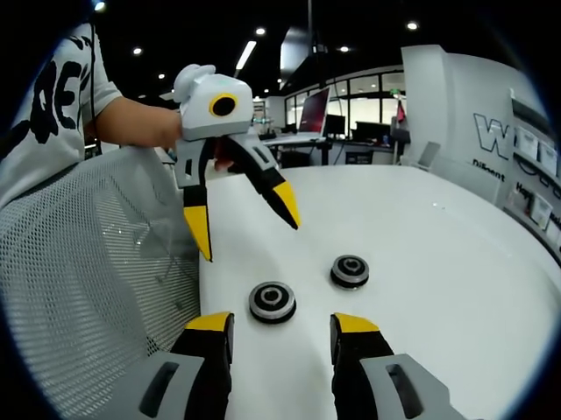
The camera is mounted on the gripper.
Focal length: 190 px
Q: How far off is the spot at pixel [364, 107] from whoever took this picture?
A: 113.2 inches.
Q: Tell me the distance from the camera to the spot at pixel [383, 96].
A: 93.7 inches.
Q: Distance of the spot at pixel [239, 114] from the lens?
A: 6.3 inches.
Q: Say the depth of the spot at pixel [190, 158].
A: 6.8 inches.
